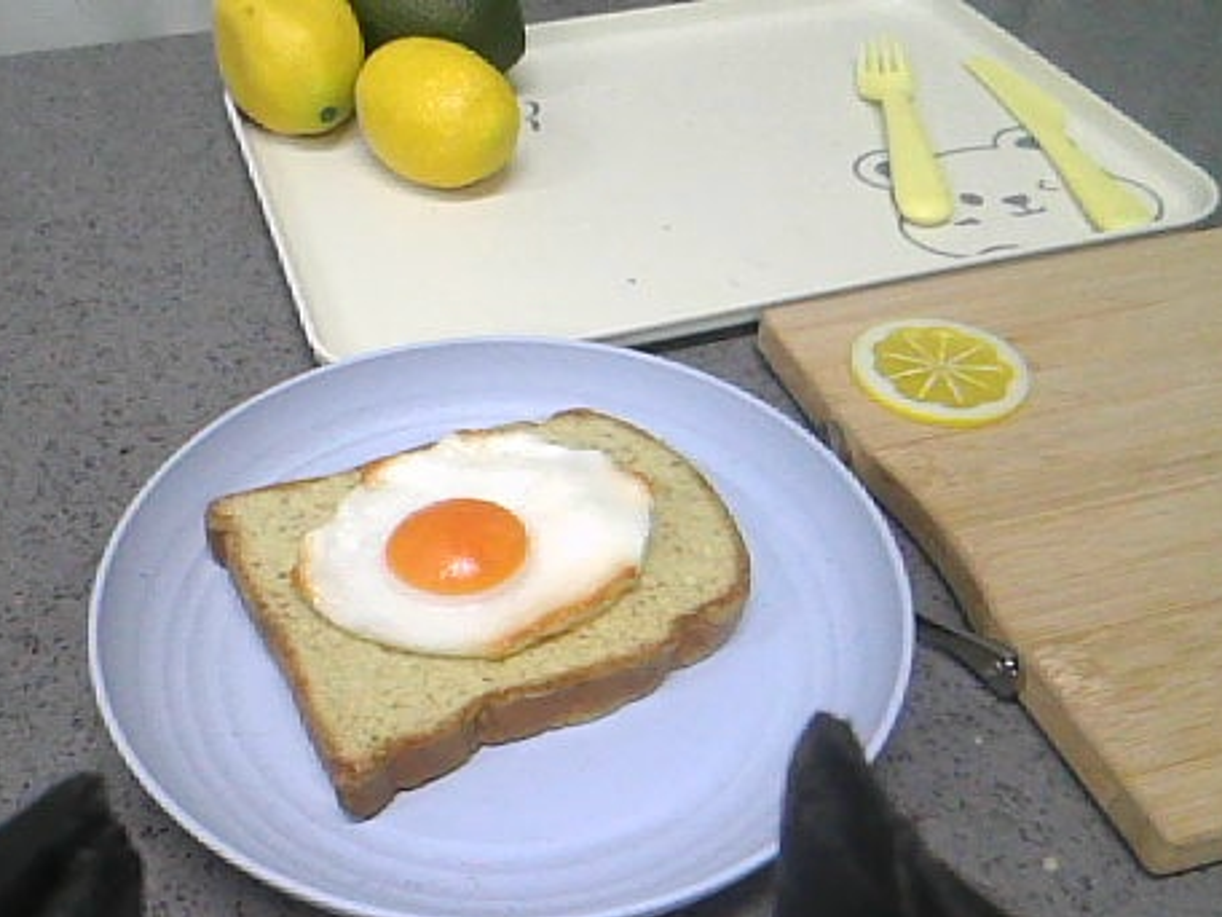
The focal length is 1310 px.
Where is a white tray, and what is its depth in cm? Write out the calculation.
Position in the image: (687, 186)
Endpoints: (280, 250), (1074, 80)
Apparent size = sqrt((1074 - 280)^2 + (250 - 80)^2) = 812 px
True size: about 37.8 cm
Depth = focal length * true size / apparent size = 1310 * 37.8 / 812 = 61.0 cm
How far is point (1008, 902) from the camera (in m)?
0.325
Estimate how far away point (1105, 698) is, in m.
0.348
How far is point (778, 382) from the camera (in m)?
0.477
